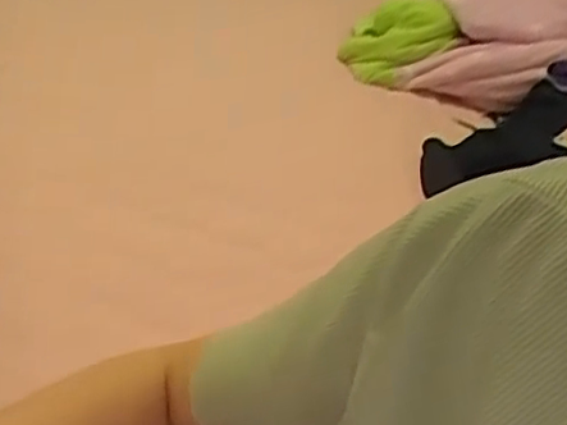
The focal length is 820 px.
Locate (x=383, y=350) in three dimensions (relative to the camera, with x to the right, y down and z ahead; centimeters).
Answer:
(3.4, 4.6, 27.5)

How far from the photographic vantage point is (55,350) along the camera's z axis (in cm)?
134.8

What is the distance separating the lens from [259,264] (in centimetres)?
149.5

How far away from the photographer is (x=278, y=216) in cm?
151.2

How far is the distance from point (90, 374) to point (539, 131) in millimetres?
1146

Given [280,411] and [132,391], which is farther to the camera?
[132,391]

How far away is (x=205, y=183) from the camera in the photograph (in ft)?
4.64

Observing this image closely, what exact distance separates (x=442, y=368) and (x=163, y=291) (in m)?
1.19

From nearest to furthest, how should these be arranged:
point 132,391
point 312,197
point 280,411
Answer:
point 280,411 < point 132,391 < point 312,197

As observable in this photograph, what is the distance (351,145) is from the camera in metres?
1.61

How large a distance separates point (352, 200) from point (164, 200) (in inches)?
16.84

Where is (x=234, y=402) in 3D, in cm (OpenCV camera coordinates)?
(-2.2, 8.4, 36.3)

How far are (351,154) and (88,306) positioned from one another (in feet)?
1.93

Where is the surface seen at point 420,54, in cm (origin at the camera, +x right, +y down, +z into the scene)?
(28.4, -32.7, 169.9)

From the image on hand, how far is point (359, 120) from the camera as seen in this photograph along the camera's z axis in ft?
5.19

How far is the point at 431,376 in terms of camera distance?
0.26 meters

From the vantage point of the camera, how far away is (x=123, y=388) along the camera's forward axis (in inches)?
15.80

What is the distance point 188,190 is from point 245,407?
1.06m

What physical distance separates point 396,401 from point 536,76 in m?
1.51

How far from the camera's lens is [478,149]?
1496mm

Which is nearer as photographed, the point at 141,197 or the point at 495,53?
the point at 141,197

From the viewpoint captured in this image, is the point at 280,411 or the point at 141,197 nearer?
the point at 280,411

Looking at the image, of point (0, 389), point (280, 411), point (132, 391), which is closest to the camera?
point (280, 411)
